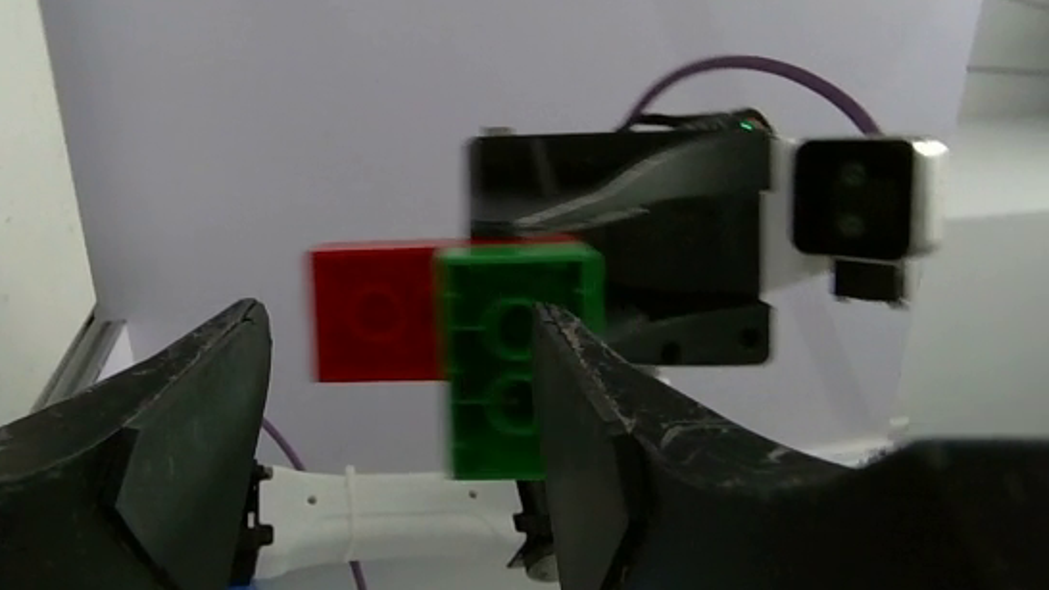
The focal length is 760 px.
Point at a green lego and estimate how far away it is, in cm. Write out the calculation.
Location: (492, 283)
Edges: (518, 244), (529, 480)
Span in the image = √((529 − 518)² + (480 − 244)²) = 236 px
Real span ≈ 4.9 cm
Distance from the camera = focal length × real span / span in the image = 760 × 4.9 / 236 = 15.8 cm
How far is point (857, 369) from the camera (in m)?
0.912
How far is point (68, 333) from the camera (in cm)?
61.9
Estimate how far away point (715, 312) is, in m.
0.244
